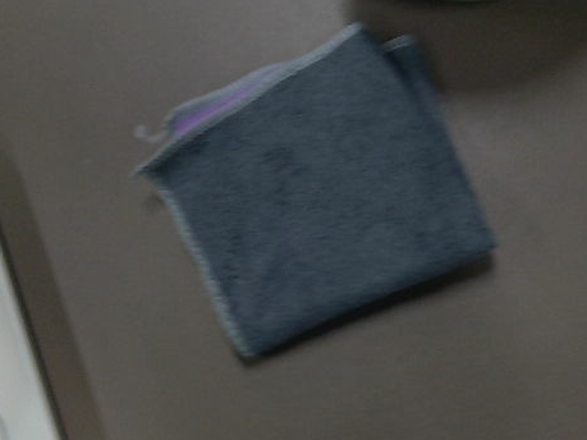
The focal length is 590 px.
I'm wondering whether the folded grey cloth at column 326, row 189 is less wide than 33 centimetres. Yep.
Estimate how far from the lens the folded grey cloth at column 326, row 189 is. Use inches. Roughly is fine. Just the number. 11
